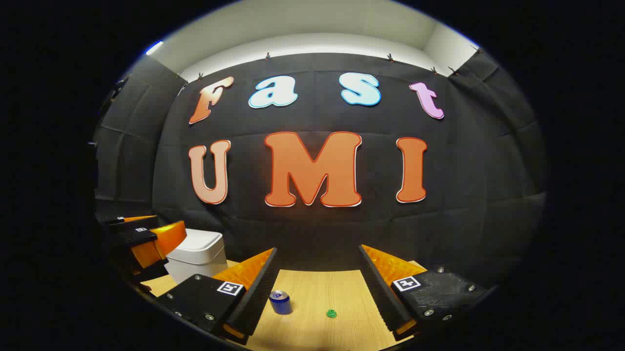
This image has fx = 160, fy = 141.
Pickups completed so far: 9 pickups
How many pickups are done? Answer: 9 pickups
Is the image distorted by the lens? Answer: Yes, it has a strong fisheye look with dark, rounded edges.
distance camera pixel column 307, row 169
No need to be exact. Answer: 0.60 meters
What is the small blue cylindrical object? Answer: It looks like a small drink can.
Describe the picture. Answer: A fisheye view shows black and orange gripper fingers over a wooden surface with a few small items, in front of a black backdrop with large colourful letters.
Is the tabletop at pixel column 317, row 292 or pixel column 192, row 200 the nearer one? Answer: the tabletop at pixel column 317, row 292
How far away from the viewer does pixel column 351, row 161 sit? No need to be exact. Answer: 0.59 meters
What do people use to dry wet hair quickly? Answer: A hair dryer
